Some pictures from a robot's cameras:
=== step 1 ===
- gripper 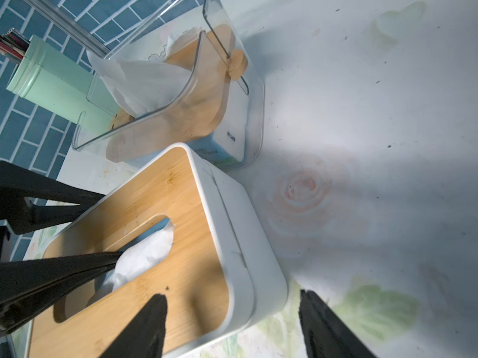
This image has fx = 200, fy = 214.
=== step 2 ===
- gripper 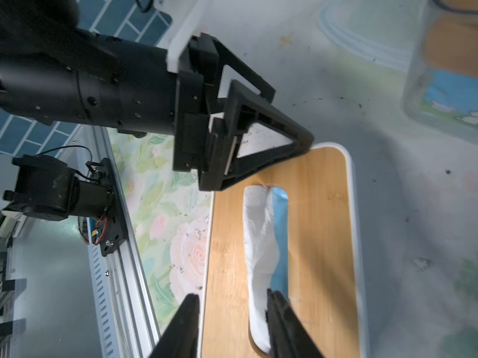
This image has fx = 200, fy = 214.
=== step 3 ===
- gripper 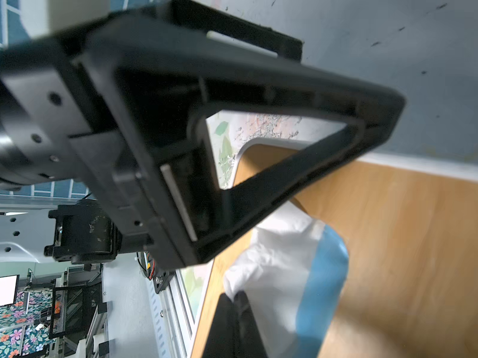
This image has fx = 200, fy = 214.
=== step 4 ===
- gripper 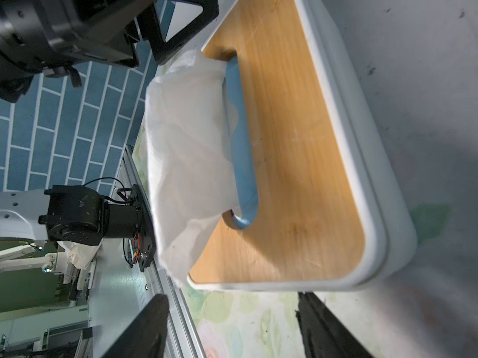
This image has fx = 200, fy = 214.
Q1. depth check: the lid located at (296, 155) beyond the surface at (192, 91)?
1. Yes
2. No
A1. 2. No

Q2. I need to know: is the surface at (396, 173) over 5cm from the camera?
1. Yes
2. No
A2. 1. Yes

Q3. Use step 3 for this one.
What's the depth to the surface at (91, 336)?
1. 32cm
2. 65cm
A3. 2. 65cm

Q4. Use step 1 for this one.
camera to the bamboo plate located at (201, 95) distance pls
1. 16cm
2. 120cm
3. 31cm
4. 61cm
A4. 1. 16cm

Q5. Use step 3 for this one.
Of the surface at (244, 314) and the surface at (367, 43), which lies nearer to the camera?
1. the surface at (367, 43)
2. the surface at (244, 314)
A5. 2. the surface at (244, 314)

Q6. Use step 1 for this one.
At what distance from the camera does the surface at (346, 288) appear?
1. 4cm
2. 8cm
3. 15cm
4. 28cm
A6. 3. 15cm

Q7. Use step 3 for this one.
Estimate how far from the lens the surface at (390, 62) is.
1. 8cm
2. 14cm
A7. 2. 14cm

